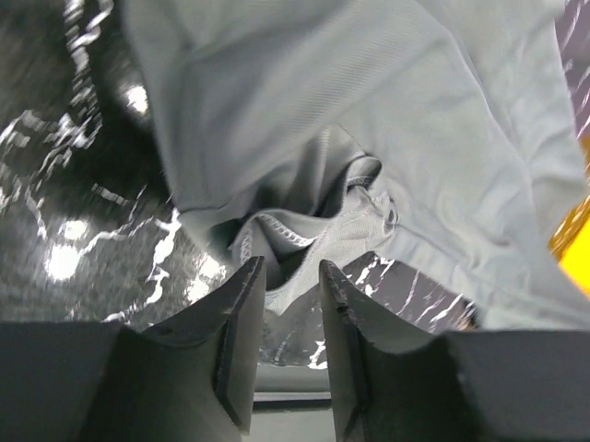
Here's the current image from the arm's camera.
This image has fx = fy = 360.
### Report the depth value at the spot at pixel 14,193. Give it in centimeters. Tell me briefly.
The spot at pixel 14,193 has a depth from the camera of 14 cm.

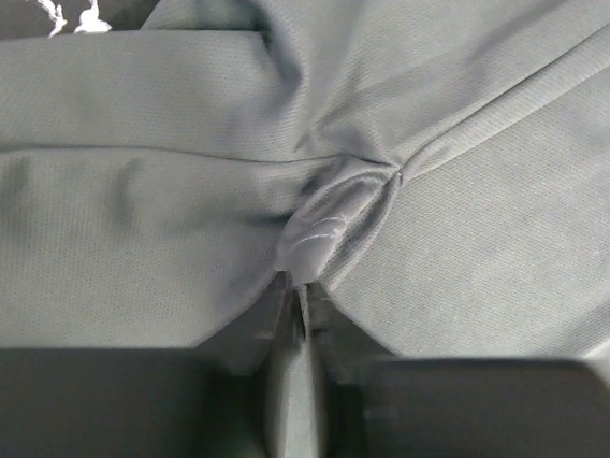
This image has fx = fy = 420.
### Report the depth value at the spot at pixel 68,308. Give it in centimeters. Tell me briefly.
The spot at pixel 68,308 has a depth from the camera of 17 cm.

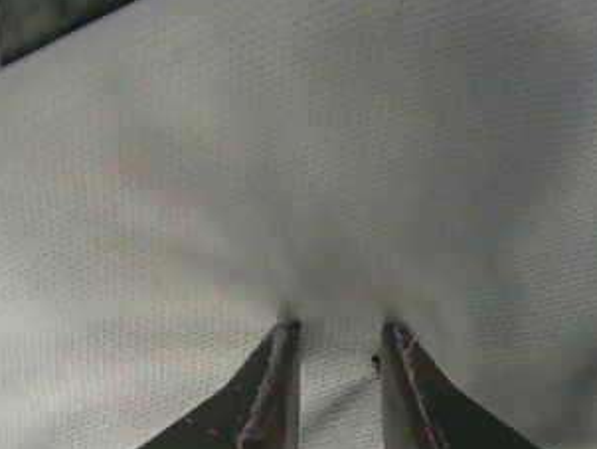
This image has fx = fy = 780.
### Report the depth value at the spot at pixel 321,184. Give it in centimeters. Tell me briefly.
The spot at pixel 321,184 has a depth from the camera of 13 cm.

